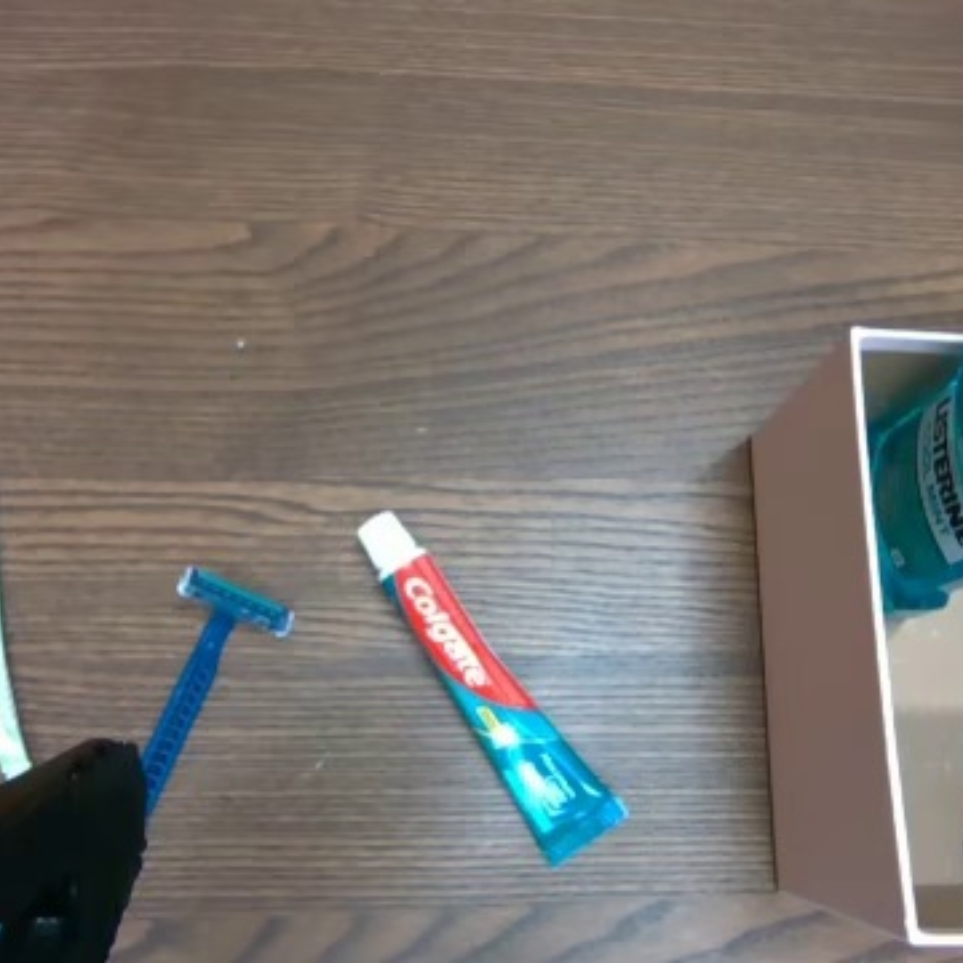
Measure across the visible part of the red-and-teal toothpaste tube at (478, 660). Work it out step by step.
Physical size ≈ 14.2 cm
Opposite edges: (386, 512), (590, 839)
Apparent size = √((590 − 386)² + (839 − 512)²) = 385 px
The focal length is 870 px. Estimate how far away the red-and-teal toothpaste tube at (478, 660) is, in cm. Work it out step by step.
Distance from the camera = focal length × physical size / apparent size = 870 × 14.2 / 385 = 32.1 cm
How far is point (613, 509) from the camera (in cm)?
36.4
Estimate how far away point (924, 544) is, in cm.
29.5
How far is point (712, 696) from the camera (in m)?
0.345
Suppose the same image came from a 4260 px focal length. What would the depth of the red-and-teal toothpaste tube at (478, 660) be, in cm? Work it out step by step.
Distance from the camera = focal length × physical size / apparent size = 4260 × 14.2 / 385 = 157.1 cm
